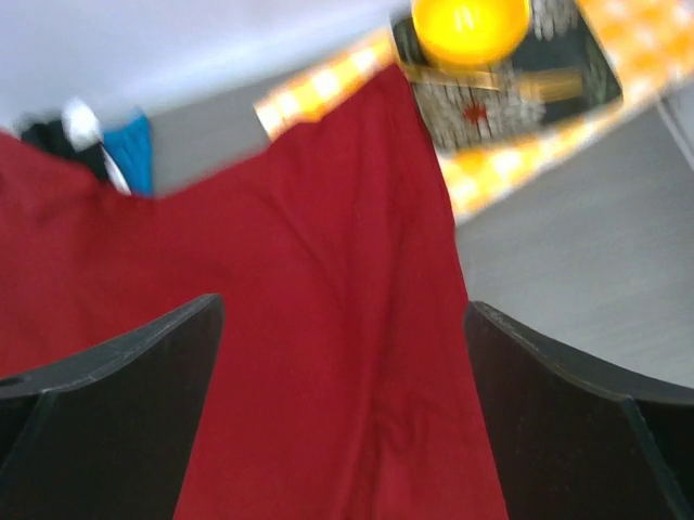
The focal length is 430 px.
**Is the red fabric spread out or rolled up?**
It is spread out, with some creases and folds in it.

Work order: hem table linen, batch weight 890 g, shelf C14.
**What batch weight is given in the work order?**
890 g

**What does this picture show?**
A large red cloth lies on a grey surface between two dark gripper fingers, with a yellow bowl, a patterned dark item and a yellow-and-white checked cloth near the top.

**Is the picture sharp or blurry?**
Somewhat blurry

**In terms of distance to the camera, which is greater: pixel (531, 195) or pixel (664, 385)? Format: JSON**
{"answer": "pixel (531, 195)"}

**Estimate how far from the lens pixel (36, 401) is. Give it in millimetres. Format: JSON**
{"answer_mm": 62}

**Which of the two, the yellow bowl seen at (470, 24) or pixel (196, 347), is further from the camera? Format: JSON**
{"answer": "yellow bowl seen at (470, 24)"}

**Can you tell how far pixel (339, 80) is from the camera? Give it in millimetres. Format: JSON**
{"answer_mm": 479}

